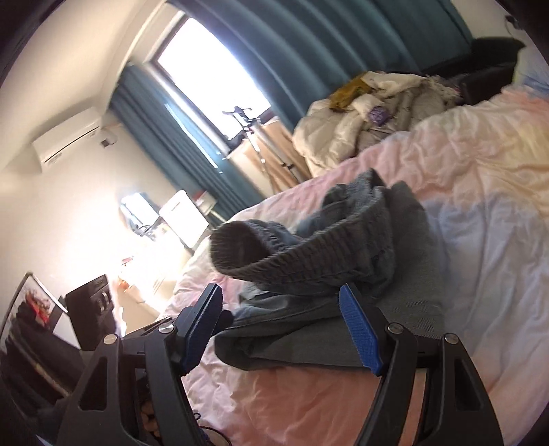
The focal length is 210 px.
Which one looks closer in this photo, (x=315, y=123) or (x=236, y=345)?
(x=236, y=345)

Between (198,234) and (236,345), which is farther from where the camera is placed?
(198,234)

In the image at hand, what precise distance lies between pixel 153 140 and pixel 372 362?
7.600ft

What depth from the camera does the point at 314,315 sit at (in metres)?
0.223

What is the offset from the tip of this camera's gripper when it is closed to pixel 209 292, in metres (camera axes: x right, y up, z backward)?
(-0.037, 0.003, 0.027)

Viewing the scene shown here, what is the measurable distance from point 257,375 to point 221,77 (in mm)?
1952

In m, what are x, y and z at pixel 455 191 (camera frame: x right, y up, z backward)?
(0.301, 0.065, -0.260)

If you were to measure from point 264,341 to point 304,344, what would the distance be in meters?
0.063

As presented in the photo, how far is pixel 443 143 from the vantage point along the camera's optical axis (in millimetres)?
324

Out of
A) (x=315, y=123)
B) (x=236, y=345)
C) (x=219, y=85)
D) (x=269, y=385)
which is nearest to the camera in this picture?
(x=269, y=385)

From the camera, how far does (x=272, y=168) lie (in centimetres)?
163.9

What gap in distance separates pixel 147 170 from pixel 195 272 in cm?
172.0

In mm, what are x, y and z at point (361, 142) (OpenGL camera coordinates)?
(392, 411, -880)

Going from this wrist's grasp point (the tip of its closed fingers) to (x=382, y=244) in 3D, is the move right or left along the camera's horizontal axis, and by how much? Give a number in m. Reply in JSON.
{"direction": "right", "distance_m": 0.102}

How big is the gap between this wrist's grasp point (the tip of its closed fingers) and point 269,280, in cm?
6.8

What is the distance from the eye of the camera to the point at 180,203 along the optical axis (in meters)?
1.396

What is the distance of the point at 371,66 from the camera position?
96.9 cm

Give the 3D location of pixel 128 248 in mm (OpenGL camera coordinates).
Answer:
(-1259, -158, -1421)

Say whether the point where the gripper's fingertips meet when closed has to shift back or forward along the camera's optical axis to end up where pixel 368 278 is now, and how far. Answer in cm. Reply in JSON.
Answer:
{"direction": "forward", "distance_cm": 7.0}

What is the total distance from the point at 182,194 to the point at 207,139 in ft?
1.989

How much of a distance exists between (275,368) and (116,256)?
1.681 meters

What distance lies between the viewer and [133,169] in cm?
166.8

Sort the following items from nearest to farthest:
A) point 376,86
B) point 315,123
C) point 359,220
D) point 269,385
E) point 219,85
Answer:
point 359,220, point 269,385, point 376,86, point 315,123, point 219,85

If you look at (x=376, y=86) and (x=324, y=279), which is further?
(x=376, y=86)

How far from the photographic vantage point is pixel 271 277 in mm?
193

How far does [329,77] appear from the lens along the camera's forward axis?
3.633 feet

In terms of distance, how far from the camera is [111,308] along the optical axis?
14.6 cm
